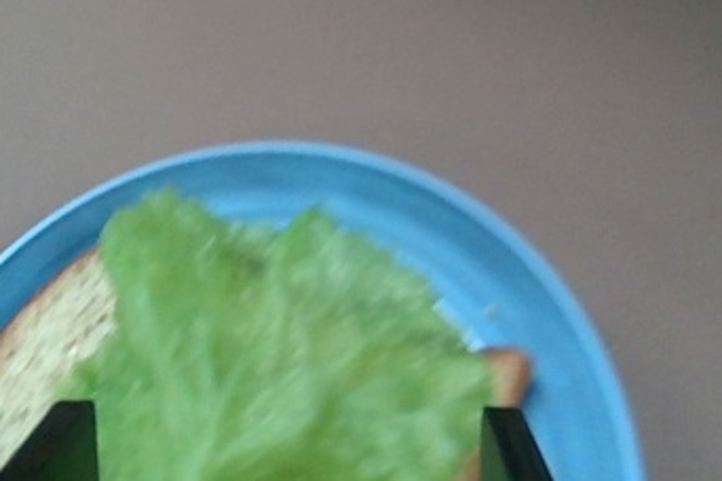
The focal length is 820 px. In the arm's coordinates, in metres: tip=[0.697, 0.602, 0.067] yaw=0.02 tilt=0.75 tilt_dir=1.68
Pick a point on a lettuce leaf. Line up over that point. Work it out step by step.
Lettuce leaf: at (288, 395)
Where the gripper would land: (308, 469)
Offset right in the picture ≈ -0.005 m
Offset up in the picture ≈ 0.016 m
Picture right, in the arm's axes = (cos(yaw), sin(yaw)) = (cos(0.02), sin(0.02)) = (1.000, 0.020)
Picture up, in the arm's axes = (-sin(yaw), cos(yaw)) = (-0.020, 1.000)
Move = offset right * picture right + offset up * picture up = -0.005 * (1.000, 0.020) + 0.016 * (-0.020, 1.000) = (-0.005, 0.016) m
New position = tip + move = (0.697, 0.602) + (-0.005, 0.016) = (0.692, 0.618) m
Distance to move = sqrt((-0.005)^2 + 0.016^2) = 0.017 m
Lined up to begin with (within 0.02 m)? 0.017 < 0.02, so yes
